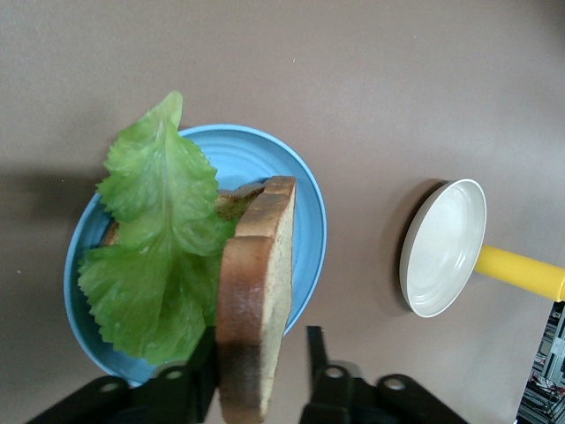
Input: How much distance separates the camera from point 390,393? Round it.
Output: 4 inches
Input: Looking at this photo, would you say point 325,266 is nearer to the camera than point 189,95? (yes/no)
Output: No
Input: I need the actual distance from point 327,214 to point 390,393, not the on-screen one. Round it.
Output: 10 inches
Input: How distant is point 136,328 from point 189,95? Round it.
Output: 6 inches
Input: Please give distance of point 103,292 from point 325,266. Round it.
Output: 9 inches
